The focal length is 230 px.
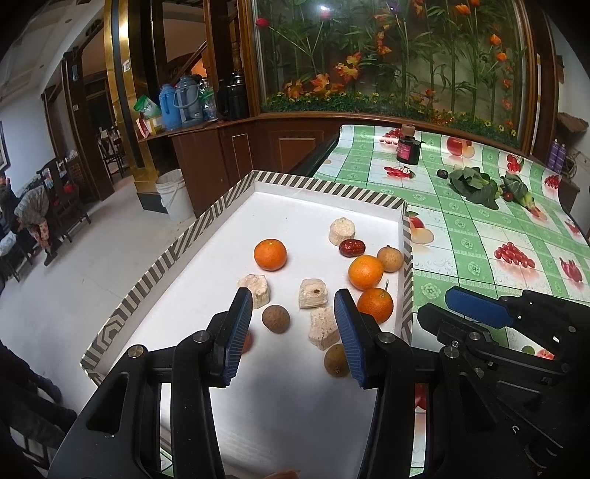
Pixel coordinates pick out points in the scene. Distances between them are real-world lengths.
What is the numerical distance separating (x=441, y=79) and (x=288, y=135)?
1015mm

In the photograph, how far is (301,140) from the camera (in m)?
1.263

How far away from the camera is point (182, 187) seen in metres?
1.584

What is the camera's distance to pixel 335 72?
98.7 cm

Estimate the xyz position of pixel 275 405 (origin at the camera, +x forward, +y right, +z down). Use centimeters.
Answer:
(13.1, -1.2, 11.7)

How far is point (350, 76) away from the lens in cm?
96.9

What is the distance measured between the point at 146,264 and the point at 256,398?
5.116 ft

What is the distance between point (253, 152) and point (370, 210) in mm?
1267

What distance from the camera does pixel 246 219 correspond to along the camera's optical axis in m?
0.292

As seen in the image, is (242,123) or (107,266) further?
(107,266)

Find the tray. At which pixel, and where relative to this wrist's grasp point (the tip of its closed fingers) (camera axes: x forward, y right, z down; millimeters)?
(207, 225), offset (116, -97, -53)

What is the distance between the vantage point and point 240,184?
0.976 feet

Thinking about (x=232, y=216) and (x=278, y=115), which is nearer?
(x=232, y=216)

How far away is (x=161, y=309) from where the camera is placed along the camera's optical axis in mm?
184

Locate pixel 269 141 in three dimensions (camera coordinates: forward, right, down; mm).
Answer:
(1318, -143, -623)

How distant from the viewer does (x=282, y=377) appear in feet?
0.485

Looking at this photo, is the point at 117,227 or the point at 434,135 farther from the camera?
the point at 117,227

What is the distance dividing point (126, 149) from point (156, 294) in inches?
84.77
